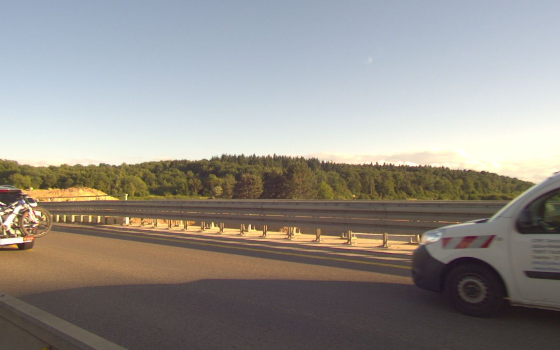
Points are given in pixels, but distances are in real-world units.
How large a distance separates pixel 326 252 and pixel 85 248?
22.0 ft

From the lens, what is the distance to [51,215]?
8912 mm

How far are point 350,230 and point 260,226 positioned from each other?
10.0ft

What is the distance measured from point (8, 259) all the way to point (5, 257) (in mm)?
360

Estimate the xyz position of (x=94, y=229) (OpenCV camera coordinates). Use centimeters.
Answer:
(-845, 239, 1773)

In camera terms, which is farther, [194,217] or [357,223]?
[194,217]

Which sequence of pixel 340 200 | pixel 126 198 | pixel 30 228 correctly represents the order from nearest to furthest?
pixel 30 228 → pixel 340 200 → pixel 126 198

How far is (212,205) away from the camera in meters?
13.7

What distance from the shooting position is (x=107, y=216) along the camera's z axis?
18.1m

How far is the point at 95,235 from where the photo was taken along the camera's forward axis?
14584 mm

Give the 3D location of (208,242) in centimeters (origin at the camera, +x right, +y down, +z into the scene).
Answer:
(-220, 203, 1224)

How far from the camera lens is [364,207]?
33.4 ft

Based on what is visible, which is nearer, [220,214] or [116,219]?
[220,214]

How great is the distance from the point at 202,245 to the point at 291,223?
2655 mm

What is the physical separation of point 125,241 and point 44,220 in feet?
13.6

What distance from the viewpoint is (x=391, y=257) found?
9.15m

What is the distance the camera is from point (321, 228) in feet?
36.0

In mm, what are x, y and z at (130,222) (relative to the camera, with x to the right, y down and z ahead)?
(-6672, 2086, 17538)

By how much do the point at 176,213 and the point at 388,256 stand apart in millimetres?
8661

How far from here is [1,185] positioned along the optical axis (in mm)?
8863

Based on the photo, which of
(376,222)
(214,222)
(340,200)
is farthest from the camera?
(214,222)

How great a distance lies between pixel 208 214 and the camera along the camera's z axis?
13.8 metres
